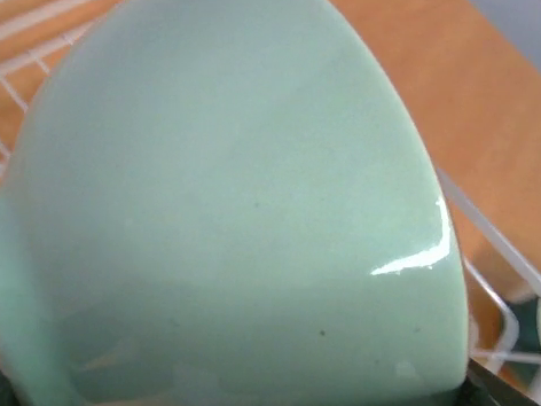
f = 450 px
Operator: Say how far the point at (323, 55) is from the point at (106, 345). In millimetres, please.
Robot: 53 mm
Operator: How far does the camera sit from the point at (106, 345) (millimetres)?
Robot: 65 mm
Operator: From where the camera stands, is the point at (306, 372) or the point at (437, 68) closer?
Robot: The point at (306, 372)
